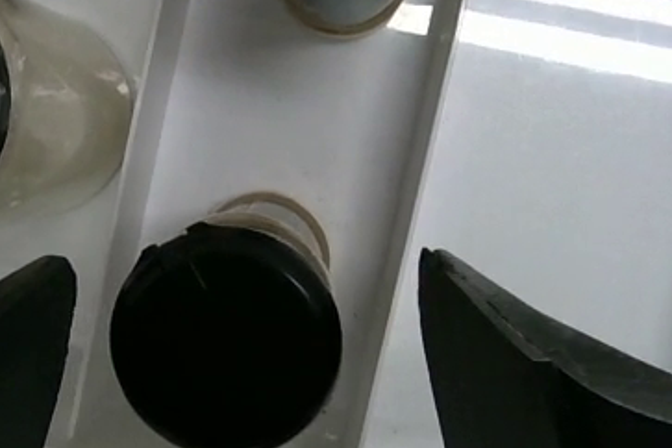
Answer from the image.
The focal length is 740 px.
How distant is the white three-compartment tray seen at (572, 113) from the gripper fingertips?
About 127 mm.

